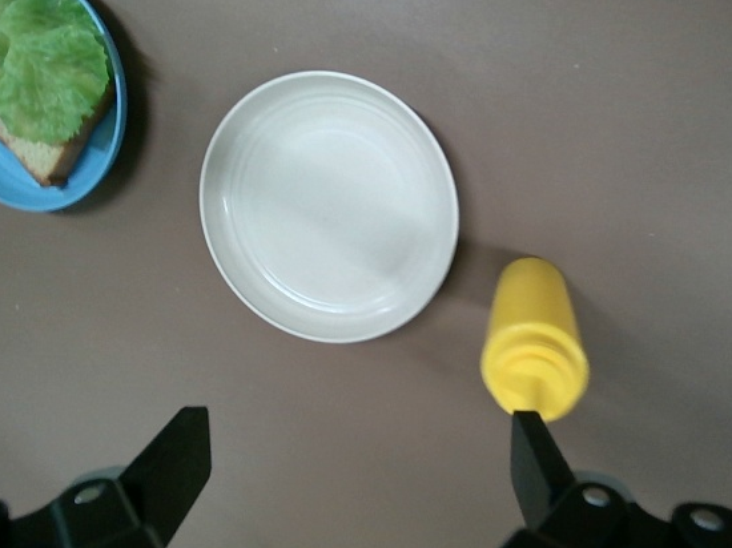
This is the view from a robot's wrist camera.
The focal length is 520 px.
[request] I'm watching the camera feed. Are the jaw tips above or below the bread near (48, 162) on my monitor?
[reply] below
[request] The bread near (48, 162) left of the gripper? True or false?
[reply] true
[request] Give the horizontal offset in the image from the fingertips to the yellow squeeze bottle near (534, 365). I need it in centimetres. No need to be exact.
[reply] right 7cm
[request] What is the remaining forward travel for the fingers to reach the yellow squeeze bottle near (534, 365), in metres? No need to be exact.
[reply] 0.06m
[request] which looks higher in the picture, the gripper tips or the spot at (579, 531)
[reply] the gripper tips
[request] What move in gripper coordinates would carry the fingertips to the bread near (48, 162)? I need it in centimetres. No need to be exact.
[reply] left 28cm, up 9cm, forward 28cm
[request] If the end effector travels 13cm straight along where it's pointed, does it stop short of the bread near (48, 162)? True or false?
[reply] true
